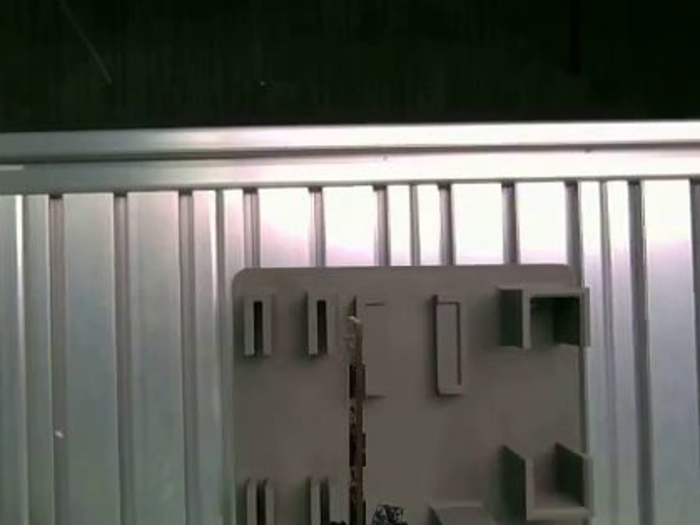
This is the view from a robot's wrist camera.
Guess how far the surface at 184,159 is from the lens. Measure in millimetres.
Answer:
approximately 400 mm
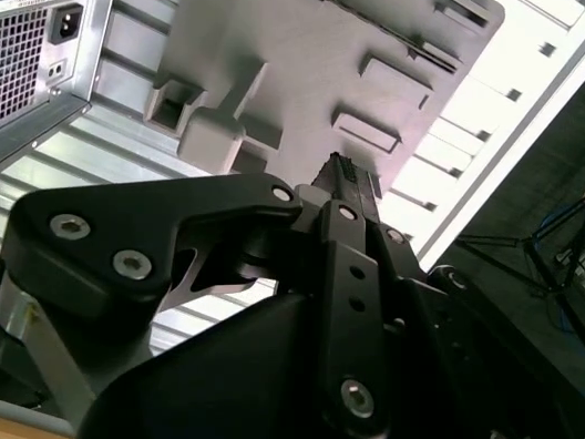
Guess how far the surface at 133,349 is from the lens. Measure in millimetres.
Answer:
approximately 75 mm
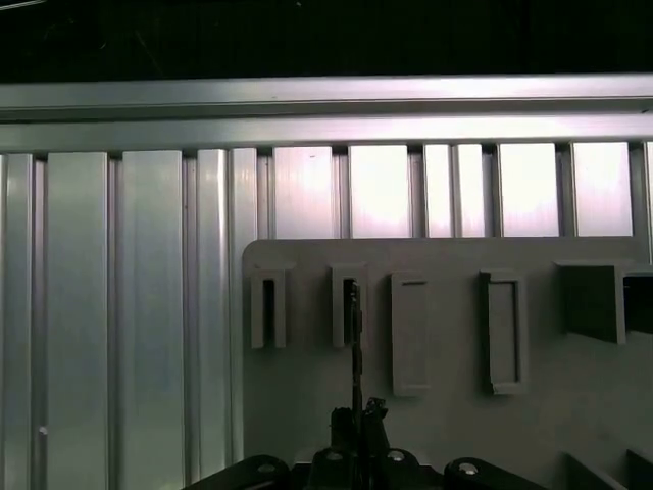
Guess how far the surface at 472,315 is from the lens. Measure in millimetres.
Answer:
approximately 203 mm
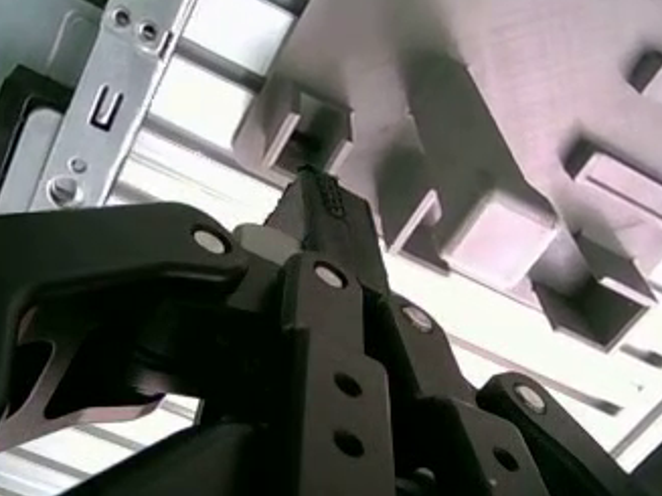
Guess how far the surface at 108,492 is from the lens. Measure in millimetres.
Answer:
approximately 72 mm
